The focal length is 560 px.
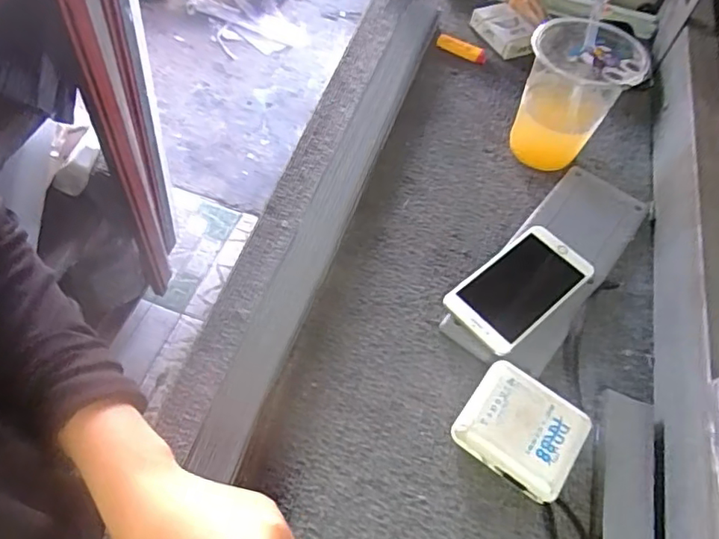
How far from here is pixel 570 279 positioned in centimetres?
57.5

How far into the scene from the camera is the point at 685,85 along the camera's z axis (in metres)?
0.723

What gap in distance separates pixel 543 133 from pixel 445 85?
0.156m

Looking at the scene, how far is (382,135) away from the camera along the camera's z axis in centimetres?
68.8

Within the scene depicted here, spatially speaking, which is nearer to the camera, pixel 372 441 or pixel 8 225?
pixel 8 225

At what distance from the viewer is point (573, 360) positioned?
21.57 inches

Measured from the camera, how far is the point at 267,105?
205.2 centimetres

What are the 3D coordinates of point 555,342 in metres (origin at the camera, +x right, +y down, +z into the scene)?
(0.185, 0.069, 0.545)

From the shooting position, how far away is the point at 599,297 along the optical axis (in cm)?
58.5

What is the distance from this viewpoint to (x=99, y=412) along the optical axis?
31.0cm

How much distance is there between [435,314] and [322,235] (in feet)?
0.462

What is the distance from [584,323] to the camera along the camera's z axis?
0.567m

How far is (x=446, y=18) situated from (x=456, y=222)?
0.385 meters

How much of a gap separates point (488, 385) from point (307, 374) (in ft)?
0.516

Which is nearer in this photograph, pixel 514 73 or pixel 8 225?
pixel 8 225

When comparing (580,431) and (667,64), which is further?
(667,64)

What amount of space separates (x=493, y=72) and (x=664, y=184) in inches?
10.31

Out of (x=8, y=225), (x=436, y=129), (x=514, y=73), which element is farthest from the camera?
(x=514, y=73)

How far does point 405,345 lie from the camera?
0.529 m

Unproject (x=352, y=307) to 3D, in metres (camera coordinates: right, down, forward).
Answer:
(-0.007, 0.037, 0.541)

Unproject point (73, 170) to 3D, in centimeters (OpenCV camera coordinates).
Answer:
(-55.6, -19.3, 103.9)

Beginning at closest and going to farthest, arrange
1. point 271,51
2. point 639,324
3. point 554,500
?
point 554,500 < point 639,324 < point 271,51

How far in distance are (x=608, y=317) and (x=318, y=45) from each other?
78.69 inches
